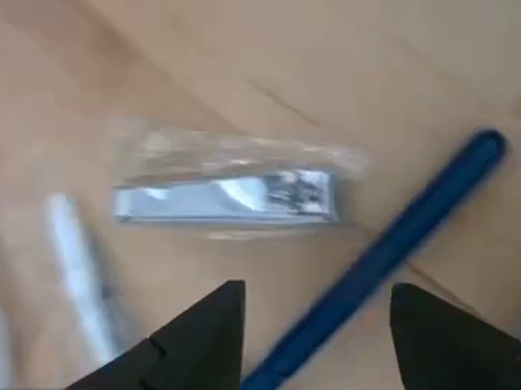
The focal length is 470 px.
In a NumPy image array indexed as img[row, col] with row 0 at the top, is the row index of the slim dark-blue plastic razor @ [382, 269] larger than that of the wrapped steel nail clipper @ [229, 192]?
Answer:
Yes
In image terms, which way, left or right, should the gripper shift to go from the slim dark-blue plastic razor @ [382, 269] over to the wrapped steel nail clipper @ [229, 192]?
Answer:
Left
If motion from the slim dark-blue plastic razor @ [382, 269]'s position to the wrapped steel nail clipper @ [229, 192]'s position continued one more equal step, would it end up to the right or left of the wrapped steel nail clipper @ [229, 192]?
Answer:
Left
Sweeping a ruler's edge bottom-to-top across the picture, which object does it meet first, the slim dark-blue plastic razor @ [382, 269] or the wrapped steel nail clipper @ [229, 192]?
Answer:
The slim dark-blue plastic razor
